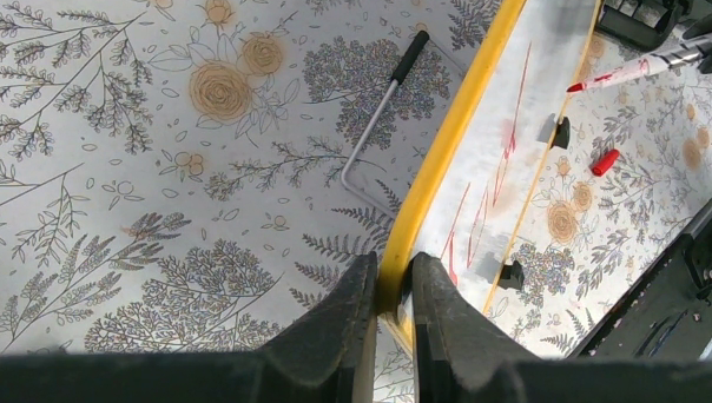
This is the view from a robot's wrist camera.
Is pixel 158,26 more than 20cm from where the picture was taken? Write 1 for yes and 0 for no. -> 1
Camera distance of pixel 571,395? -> 3.1cm
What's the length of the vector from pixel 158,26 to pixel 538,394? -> 34.8cm
